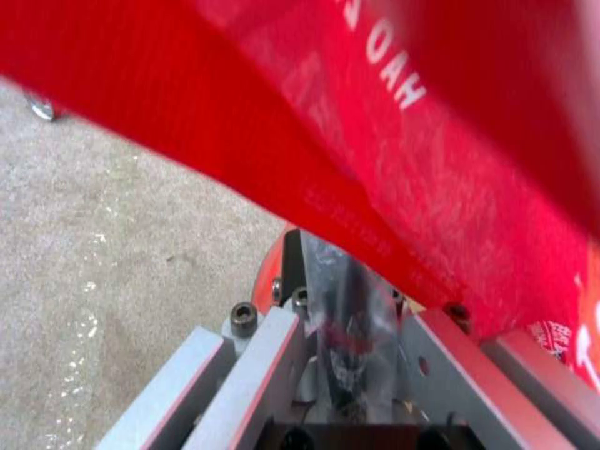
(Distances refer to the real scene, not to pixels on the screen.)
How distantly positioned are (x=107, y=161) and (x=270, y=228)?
26.9 cm

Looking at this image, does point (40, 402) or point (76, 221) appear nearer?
point (40, 402)

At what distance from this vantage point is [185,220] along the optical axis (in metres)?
0.459

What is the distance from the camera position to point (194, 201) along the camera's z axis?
1.569 ft

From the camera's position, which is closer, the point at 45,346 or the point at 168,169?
the point at 45,346

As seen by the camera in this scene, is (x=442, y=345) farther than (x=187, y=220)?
No

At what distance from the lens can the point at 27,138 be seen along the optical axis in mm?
464

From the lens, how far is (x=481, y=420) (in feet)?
0.213

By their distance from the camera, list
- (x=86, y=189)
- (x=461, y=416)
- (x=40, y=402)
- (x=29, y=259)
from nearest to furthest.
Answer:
1. (x=461, y=416)
2. (x=40, y=402)
3. (x=29, y=259)
4. (x=86, y=189)

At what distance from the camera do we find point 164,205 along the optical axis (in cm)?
46.3

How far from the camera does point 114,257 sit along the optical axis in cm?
41.2

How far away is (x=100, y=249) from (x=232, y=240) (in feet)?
0.577

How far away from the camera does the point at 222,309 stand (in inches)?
16.02

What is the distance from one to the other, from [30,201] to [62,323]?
0.507ft

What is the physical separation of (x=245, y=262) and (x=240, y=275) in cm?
1.8

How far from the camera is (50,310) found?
1.206ft

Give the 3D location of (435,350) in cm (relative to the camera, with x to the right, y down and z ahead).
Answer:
(3.5, 2.4, 7.8)

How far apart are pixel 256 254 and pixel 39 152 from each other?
34.9 centimetres

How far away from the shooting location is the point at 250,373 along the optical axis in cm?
7.1

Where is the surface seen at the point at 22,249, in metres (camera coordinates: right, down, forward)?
(-0.357, 0.025, 0.390)

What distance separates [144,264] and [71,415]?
150 millimetres

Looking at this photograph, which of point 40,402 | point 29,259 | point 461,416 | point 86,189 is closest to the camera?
point 461,416

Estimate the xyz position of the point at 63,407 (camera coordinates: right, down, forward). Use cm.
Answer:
(-25.1, 14.6, 32.2)
